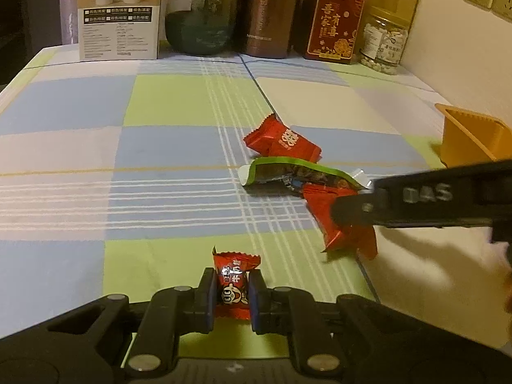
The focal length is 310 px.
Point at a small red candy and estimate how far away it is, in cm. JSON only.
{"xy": [234, 283], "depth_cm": 14.5}
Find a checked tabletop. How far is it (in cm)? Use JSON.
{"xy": [58, 187], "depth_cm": 22.1}
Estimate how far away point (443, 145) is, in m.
0.32
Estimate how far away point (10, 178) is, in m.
0.22
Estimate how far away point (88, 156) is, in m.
0.25
